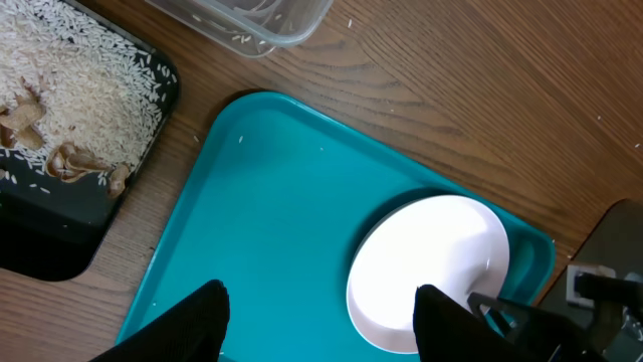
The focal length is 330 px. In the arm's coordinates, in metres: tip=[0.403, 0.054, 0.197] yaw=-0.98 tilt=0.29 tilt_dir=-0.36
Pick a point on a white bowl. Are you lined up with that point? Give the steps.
White bowl: pixel (436, 244)
Spot straight below the gripper: (266, 157)
Offset right in the image ≈ 0.174 m
Offset up in the image ≈ -0.102 m
Image right, in the arm's axes = (cos(yaw), sin(yaw)) = (cos(-0.98), sin(-0.98)) = (0.557, -0.830)
Image up, in the arm's axes = (-sin(yaw), cos(yaw)) = (0.830, 0.557)
Move = offset right * image right + offset up * image up = 0.174 * (0.557, -0.830) + (-0.102) * (0.830, 0.557) = (0.012, -0.201) m
Goal = tip + move = (0.403, 0.054) + (0.012, -0.201) = (0.415, -0.147) m
Length of the move = sqrt(0.012^2 + (-0.201)^2) = 0.201 m
Lined up (within 0.02 m)? 0.201 >= 0.02, so no
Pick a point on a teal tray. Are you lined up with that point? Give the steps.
Teal tray: pixel (295, 184)
Spot straight below the gripper: (266, 157)
Offset right in the image ≈ 0.025 m
Offset up in the image ≈ -0.026 m
Image right, in the arm's axes = (cos(yaw), sin(yaw)) = (cos(-0.98), sin(-0.98)) = (0.557, -0.830)
Image up, in the arm's axes = (-sin(yaw), cos(yaw)) = (0.830, 0.557)
Move = offset right * image right + offset up * image up = 0.025 * (0.557, -0.830) + (-0.026) * (0.830, 0.557) = (-0.008, -0.035) m
Goal = tip + move = (0.403, 0.054) + (-0.008, -0.035) = (0.395, 0.019) m
Length of the move = sqrt((-0.008)^2 + (-0.035)^2) = 0.036 m
Lined up (within 0.02 m)? 0.036 >= 0.02, so no
